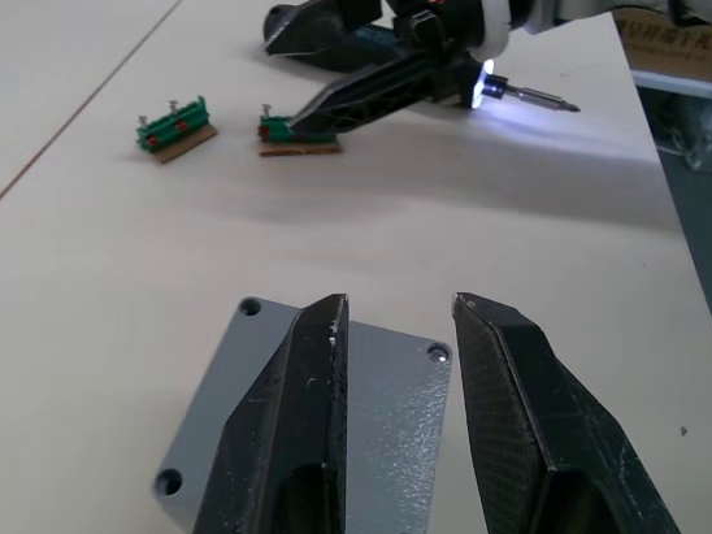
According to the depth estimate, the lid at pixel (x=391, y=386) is 6.5 inches from the camera.
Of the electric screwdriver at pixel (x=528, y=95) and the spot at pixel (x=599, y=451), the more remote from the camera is the electric screwdriver at pixel (x=528, y=95).
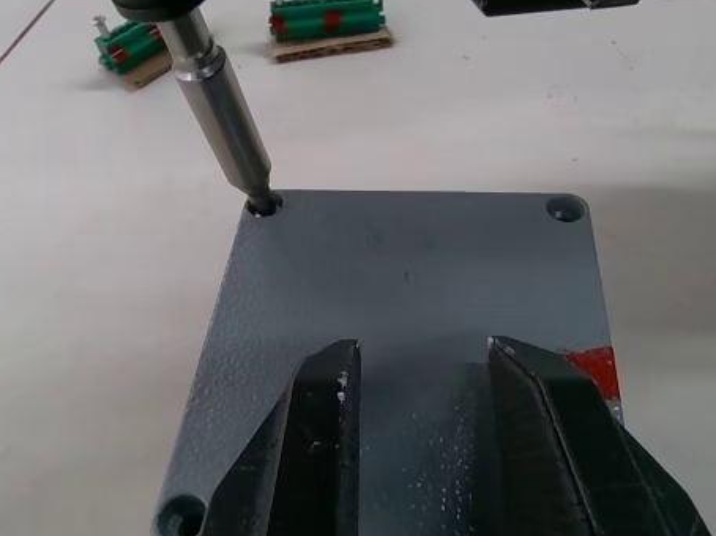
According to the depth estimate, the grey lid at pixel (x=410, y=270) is 4.7 inches from the camera.
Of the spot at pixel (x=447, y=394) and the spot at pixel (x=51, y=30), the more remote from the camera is the spot at pixel (x=51, y=30).
